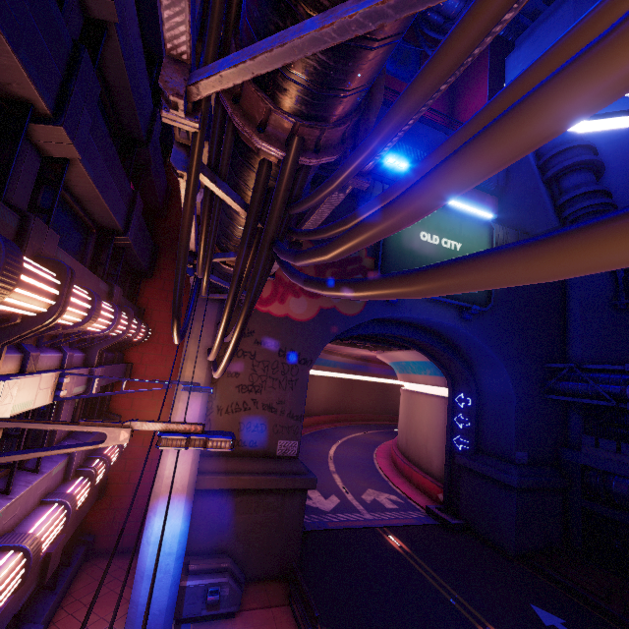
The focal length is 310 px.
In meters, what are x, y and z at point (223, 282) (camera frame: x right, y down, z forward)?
(-2.67, -0.94, 9.25)

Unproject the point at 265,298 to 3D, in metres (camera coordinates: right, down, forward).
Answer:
(-2.21, -0.74, 14.31)

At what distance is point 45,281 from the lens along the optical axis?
4.45 metres

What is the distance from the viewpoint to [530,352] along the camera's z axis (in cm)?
1973

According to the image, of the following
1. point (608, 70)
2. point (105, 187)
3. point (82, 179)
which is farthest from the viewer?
point (105, 187)

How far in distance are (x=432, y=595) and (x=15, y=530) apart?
15.0 metres

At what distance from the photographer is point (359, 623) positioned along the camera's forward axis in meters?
11.2

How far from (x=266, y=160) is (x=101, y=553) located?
1673 centimetres

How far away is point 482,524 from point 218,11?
81.5ft

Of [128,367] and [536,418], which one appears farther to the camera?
[536,418]

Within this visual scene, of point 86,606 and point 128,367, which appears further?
point 128,367

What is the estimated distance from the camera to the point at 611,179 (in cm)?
2145

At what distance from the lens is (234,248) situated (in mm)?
7102

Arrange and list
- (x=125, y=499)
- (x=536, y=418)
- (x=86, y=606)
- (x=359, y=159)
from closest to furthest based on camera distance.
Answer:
(x=359, y=159) < (x=86, y=606) < (x=125, y=499) < (x=536, y=418)

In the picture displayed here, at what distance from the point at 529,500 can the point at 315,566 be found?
12576mm

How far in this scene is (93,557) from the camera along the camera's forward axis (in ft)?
41.2

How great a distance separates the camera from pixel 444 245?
1752 centimetres

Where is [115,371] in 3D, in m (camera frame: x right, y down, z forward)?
(-7.35, 2.09, 11.61)

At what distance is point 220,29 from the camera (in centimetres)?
293

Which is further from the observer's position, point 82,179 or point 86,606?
point 86,606

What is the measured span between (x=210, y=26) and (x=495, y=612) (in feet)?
63.6

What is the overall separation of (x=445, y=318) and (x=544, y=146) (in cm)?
1425

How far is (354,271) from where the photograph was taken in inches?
632
